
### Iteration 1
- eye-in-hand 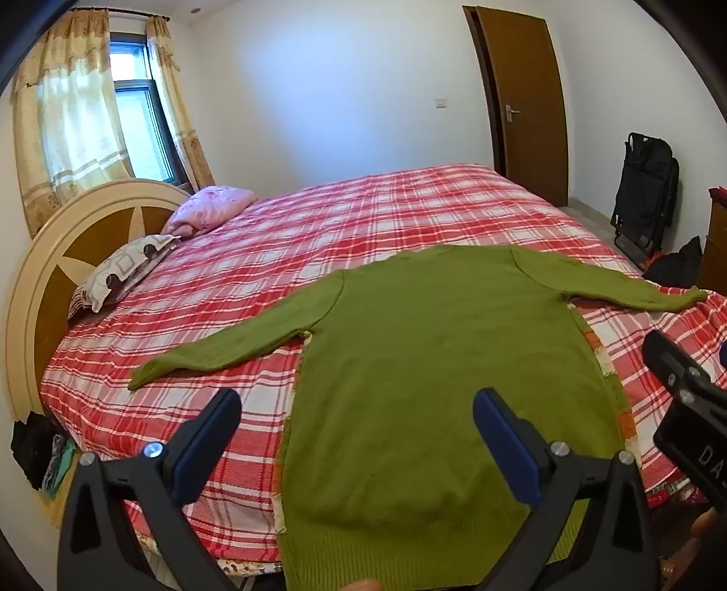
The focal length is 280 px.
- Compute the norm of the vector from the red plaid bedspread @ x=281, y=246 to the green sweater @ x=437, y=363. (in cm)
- I get 59.2 cm.
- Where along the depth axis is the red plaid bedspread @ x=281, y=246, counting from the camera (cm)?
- I'd estimate 75.8 cm.
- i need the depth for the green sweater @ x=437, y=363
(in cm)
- Somewhere near 31.4 cm.

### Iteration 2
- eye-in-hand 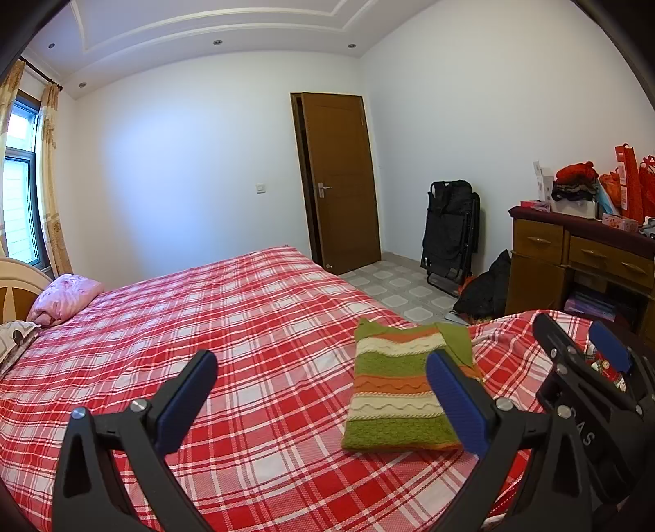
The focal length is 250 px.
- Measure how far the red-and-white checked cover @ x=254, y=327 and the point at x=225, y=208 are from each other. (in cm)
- It comes to 190.3 cm.
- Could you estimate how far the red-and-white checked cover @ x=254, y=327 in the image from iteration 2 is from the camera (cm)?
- Its depth is about 63.7 cm.
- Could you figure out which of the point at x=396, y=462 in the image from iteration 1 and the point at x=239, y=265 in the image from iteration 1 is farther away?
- I'd go with the point at x=239, y=265 in the image from iteration 1.
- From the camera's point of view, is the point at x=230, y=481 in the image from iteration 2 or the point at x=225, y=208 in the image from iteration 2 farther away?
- The point at x=225, y=208 in the image from iteration 2 lies farther out.
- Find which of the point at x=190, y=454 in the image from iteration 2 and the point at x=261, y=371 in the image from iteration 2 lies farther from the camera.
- The more distant is the point at x=261, y=371 in the image from iteration 2.
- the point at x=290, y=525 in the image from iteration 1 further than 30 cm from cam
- No
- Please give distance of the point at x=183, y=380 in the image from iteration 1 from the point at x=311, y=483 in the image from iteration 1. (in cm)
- ~27.6 cm
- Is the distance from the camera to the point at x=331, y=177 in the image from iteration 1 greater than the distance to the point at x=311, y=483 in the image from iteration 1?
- Yes
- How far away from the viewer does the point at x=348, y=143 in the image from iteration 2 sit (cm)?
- Looks like 241.9 cm.
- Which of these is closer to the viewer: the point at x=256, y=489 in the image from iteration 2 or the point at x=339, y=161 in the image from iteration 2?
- Pretty sure it's the point at x=256, y=489 in the image from iteration 2.
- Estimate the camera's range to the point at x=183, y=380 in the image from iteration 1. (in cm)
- Around 37.2 cm.
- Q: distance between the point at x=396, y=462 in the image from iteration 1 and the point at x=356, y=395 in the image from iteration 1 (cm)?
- About 9.2 cm.
